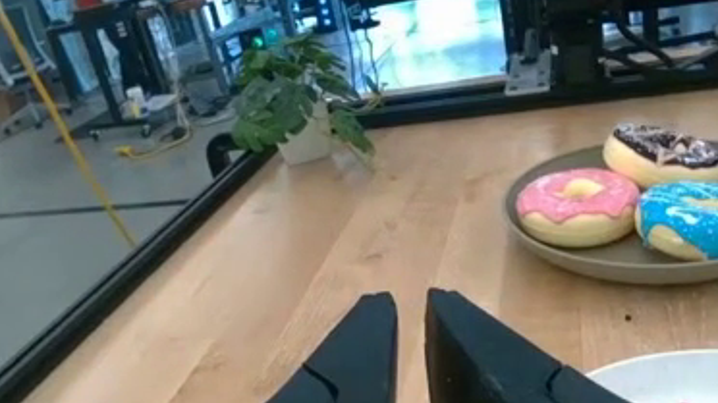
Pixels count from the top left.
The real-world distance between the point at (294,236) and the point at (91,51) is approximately 11.7 ft.
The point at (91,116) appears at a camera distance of 12.7 ft.
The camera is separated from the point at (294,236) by 1.8 ft.
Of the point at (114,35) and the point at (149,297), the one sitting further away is the point at (114,35).
